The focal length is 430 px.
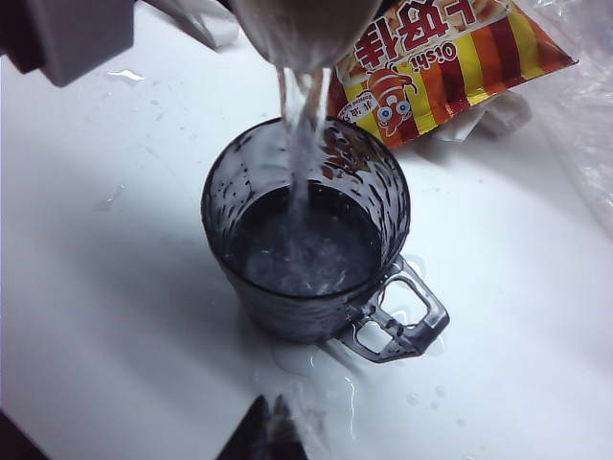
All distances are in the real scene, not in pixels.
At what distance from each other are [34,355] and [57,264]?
5.0cm

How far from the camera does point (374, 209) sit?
7.98 inches

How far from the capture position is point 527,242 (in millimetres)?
261

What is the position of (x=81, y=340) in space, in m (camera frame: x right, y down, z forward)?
(-0.121, 0.059, 0.231)

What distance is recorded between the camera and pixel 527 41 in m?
0.249

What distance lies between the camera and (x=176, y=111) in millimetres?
294

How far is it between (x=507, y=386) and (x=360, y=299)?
0.400 ft

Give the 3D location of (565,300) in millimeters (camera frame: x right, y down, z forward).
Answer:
(143, 40, 247)

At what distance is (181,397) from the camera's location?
221 mm

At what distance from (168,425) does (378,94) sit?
21.4 centimetres

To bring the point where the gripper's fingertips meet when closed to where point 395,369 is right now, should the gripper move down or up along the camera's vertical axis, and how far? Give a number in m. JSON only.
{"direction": "down", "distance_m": 0.037}

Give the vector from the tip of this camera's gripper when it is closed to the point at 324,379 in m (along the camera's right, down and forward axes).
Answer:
(0.015, 0.041, 0.130)

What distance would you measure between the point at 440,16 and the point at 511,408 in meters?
0.216

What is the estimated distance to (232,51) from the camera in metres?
0.316

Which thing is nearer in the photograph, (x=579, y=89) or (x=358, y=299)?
(x=358, y=299)

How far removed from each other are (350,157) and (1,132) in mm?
241

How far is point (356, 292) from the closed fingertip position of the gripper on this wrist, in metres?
0.062

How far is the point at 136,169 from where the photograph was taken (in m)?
0.275

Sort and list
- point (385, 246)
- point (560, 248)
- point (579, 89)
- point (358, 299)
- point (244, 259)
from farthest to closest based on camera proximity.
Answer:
1. point (579, 89)
2. point (560, 248)
3. point (244, 259)
4. point (385, 246)
5. point (358, 299)

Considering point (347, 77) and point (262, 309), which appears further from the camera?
point (347, 77)

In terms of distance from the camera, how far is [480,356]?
9.18 inches

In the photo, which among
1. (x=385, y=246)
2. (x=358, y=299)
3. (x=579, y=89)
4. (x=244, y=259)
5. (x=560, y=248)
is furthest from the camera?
(x=579, y=89)

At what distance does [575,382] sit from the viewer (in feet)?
0.750

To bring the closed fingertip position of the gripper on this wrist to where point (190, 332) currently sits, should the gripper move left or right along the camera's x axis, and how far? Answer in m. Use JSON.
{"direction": "left", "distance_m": 0.056}

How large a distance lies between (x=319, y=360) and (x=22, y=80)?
27.7cm

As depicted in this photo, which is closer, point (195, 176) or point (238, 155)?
point (238, 155)

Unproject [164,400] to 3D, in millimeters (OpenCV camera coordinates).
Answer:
(-74, 86, 220)
